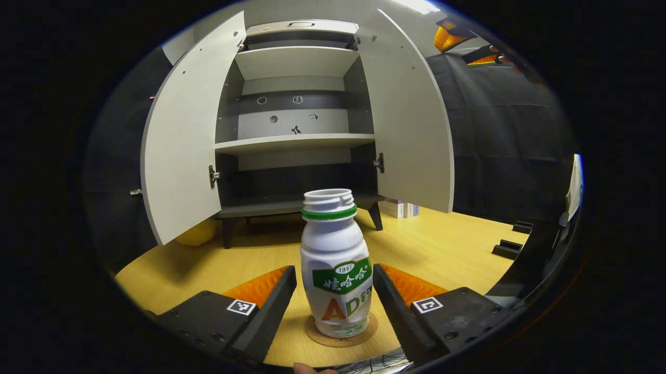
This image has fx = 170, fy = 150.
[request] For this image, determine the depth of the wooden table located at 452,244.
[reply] 340 millimetres
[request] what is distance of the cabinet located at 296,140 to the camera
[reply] 406 millimetres
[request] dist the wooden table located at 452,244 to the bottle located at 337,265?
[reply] 414 millimetres
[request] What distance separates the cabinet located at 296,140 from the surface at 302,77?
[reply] 531 millimetres
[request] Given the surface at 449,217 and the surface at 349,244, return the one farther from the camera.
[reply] the surface at 449,217
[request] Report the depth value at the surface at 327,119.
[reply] 694 millimetres
